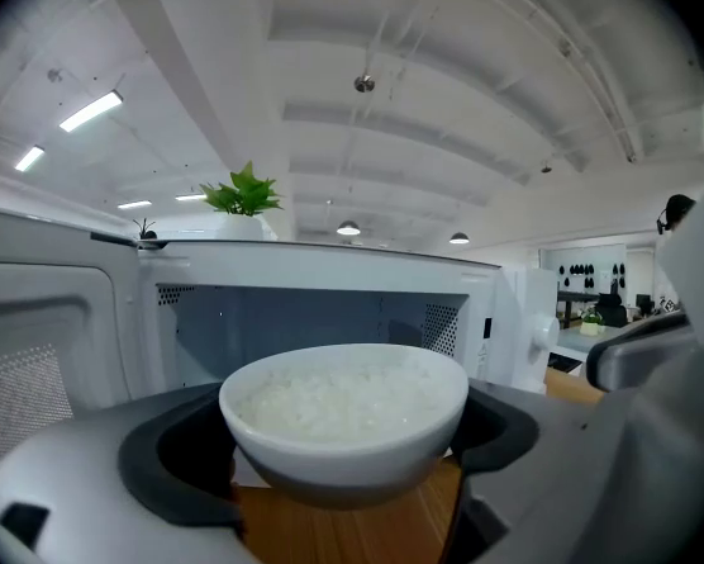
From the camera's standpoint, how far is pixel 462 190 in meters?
4.15

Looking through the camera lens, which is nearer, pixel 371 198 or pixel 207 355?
pixel 207 355

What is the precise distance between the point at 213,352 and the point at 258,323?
0.11 metres

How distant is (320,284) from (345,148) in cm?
395.0

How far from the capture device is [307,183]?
4072mm

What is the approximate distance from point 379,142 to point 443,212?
2931 millimetres

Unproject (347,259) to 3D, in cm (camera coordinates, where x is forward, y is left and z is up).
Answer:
(14.3, 0.3, 1.7)

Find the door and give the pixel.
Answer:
[23, 347]

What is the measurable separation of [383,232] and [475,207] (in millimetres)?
2815

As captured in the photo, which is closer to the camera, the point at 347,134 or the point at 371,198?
the point at 347,134

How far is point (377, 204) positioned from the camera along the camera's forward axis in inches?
191.66

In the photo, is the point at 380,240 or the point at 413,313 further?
the point at 380,240

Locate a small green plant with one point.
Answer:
(242,193)

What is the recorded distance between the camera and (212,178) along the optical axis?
126.25 inches

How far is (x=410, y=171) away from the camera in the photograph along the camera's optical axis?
12.270ft

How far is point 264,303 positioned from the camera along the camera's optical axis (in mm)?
352

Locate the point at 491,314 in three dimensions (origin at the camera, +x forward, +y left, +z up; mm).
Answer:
(184, -154, -35)

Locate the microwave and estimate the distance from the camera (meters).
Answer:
[315, 309], 0.382 meters

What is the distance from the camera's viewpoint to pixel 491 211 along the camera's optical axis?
465.6 cm

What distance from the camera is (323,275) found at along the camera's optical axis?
139 mm
